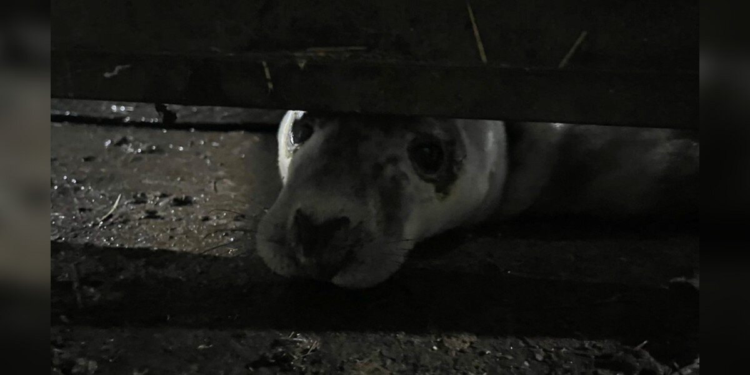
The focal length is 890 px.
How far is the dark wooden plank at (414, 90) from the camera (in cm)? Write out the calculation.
Endpoints: (52, 70), (698, 103)
Actual size: about 36.0 cm
Size in pixels = sqrt((698 - 52)^2 + (103 - 70)^2) = 647 px
Distance = focal length * actual size / size in pixels = 890 * 36.0 / 647 = 49.5 cm
